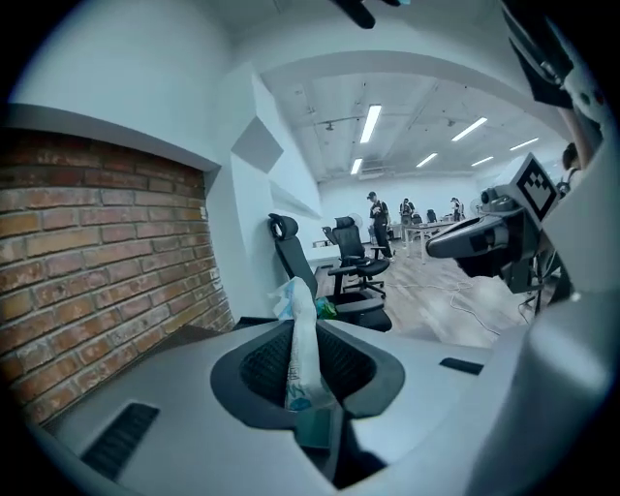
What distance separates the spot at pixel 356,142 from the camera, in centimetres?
approximately 345.3 cm
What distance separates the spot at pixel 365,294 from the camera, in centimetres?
approximately 108.5 cm
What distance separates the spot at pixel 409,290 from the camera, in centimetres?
approximately 186.3 cm
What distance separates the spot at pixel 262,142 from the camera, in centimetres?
approximately 70.0 cm
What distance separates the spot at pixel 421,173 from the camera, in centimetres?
approximately 438.0 cm
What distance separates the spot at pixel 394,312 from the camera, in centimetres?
approximately 146.8 cm
